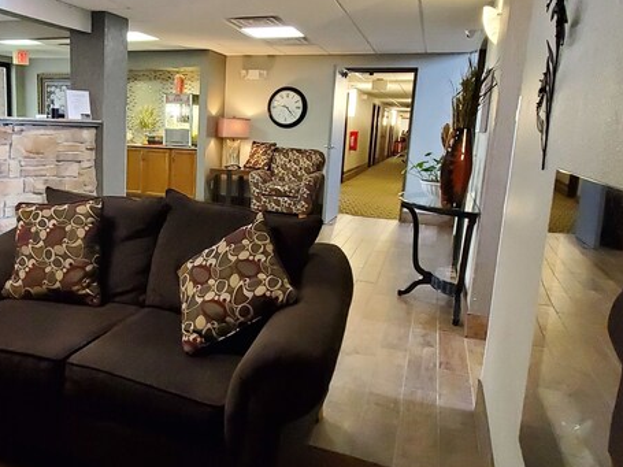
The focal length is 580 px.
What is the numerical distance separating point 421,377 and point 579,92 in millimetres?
1990

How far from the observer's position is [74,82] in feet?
16.4

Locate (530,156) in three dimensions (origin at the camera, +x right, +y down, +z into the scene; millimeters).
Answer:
(625, -228, 1897)

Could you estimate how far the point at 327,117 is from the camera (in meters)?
7.72

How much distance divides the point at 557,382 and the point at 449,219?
674cm

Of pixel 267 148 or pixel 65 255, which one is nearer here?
pixel 65 255

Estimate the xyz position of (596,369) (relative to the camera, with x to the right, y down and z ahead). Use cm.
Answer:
(38, 19, 90)

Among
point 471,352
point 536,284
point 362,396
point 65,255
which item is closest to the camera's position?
point 536,284

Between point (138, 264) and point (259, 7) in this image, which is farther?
point (259, 7)

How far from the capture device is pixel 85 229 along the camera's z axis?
2263 mm

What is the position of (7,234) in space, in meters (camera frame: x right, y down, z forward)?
(-1.38, 0.01, 2.43)

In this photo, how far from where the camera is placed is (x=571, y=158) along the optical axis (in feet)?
4.29

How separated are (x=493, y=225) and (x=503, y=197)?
159 mm

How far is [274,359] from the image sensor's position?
1534 millimetres

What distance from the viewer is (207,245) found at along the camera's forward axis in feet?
7.32

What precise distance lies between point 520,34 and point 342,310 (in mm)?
2013

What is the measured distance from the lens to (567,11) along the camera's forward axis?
155 cm

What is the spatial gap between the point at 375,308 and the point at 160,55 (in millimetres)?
5224

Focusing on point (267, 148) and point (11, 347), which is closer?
point (11, 347)

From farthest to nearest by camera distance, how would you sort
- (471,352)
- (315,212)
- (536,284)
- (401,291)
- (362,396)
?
(315,212) > (401,291) > (471,352) > (362,396) > (536,284)

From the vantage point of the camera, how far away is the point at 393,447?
234cm

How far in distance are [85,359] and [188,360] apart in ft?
1.06

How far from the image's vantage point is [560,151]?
4.68 ft
